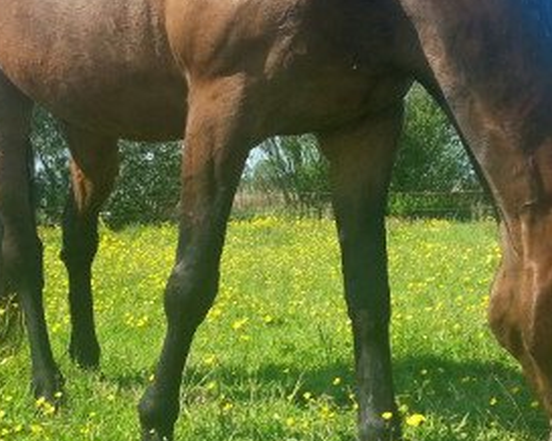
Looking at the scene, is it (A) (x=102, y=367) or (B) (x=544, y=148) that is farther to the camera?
(A) (x=102, y=367)

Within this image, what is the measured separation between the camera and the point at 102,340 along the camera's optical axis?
20.8ft

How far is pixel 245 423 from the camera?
13.0 ft

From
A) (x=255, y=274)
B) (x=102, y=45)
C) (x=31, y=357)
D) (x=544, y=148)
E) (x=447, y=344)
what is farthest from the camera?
(x=255, y=274)

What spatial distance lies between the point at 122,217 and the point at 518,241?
20220 mm

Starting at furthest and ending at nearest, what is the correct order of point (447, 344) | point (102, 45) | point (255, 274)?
point (255, 274) → point (447, 344) → point (102, 45)

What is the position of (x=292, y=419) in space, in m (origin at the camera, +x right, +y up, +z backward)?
(0.07, -0.86, -3.87)

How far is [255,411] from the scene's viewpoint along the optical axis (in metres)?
4.14

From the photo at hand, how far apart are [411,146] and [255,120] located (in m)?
25.4

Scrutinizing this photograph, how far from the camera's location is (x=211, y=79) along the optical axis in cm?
342

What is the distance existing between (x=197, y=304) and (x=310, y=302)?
14.0ft

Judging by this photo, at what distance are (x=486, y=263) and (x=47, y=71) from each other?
7.60 meters

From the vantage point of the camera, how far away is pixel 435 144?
2832 cm

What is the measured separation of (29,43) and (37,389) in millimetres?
1696

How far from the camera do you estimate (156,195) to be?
78.7ft

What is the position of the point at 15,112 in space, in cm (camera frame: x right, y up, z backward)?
(-139, 58, -486)

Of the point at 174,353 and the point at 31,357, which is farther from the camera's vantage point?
the point at 31,357

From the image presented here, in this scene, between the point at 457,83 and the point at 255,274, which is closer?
the point at 457,83

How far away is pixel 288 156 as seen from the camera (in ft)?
93.6

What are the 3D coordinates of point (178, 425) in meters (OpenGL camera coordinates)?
(-0.43, -0.90, -3.95)

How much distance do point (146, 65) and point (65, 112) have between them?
74 cm

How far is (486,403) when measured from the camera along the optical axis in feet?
14.7

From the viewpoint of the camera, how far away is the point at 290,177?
28111 millimetres
